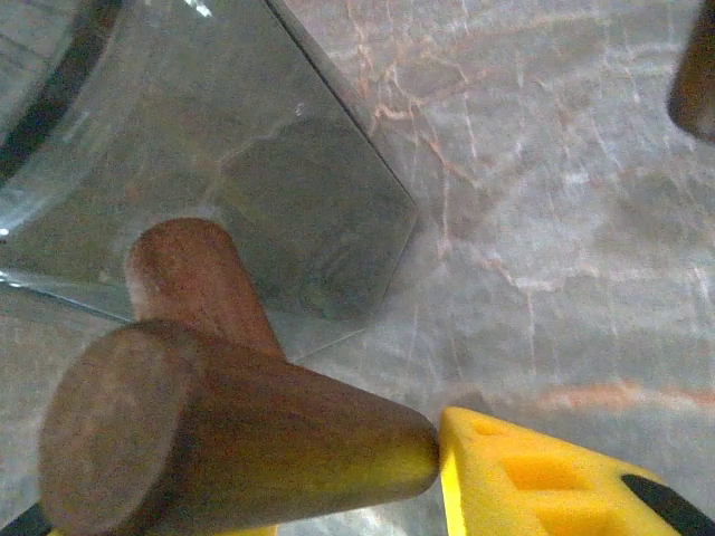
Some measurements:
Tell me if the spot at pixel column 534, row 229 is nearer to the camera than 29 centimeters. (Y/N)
Y
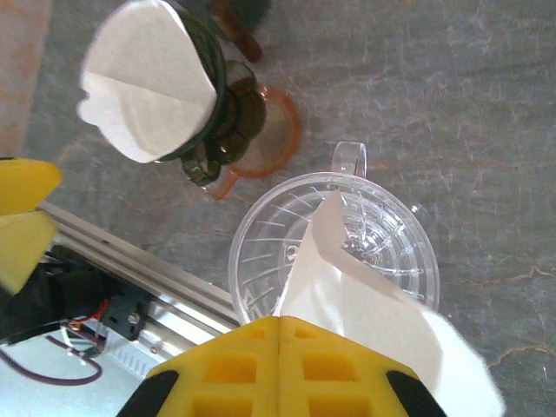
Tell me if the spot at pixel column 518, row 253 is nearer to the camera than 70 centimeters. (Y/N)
Y
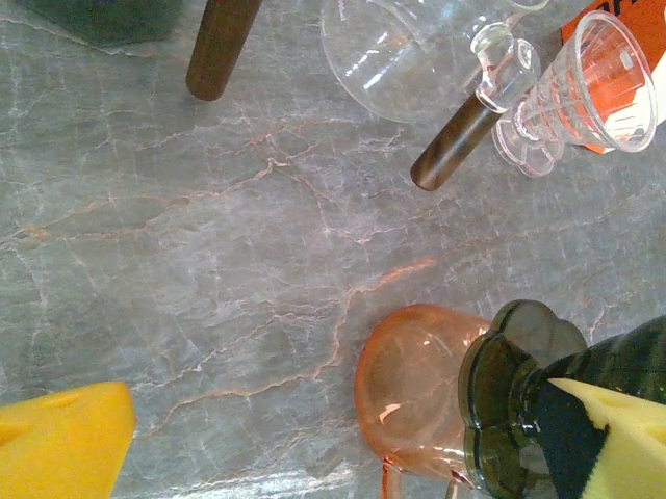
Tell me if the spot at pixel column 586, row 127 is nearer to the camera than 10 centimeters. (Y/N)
N
